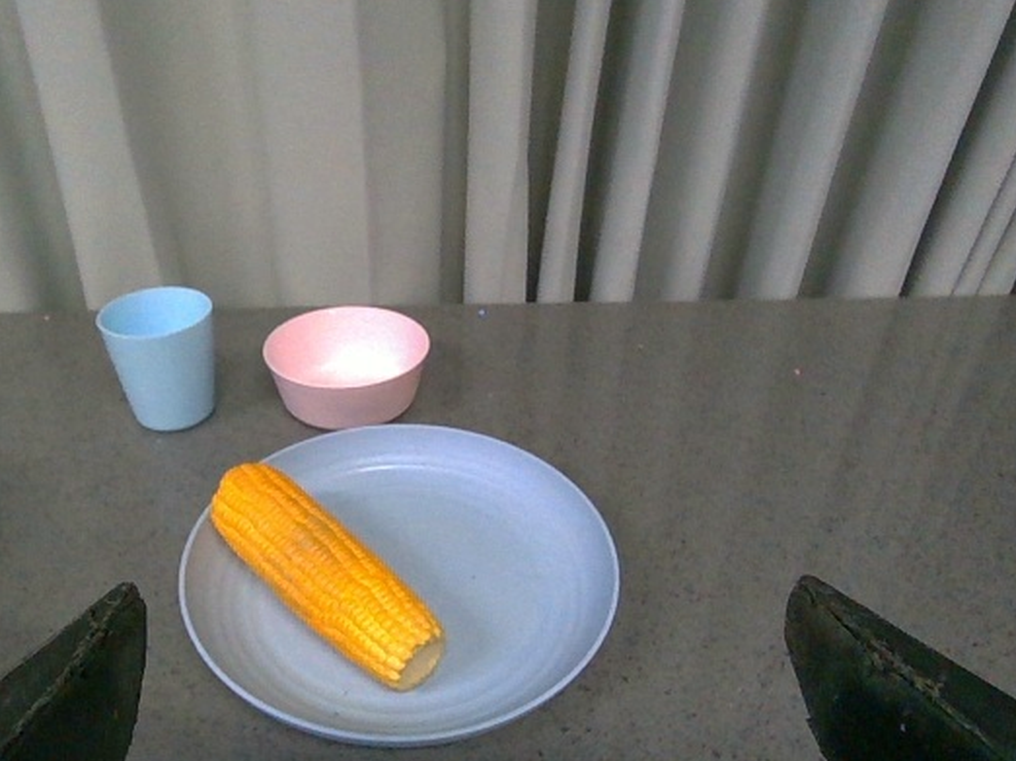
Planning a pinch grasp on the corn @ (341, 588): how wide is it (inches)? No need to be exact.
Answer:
roughly 2 in
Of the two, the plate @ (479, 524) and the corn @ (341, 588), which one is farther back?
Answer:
Looks like the plate.
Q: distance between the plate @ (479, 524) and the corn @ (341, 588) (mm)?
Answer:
~120 mm
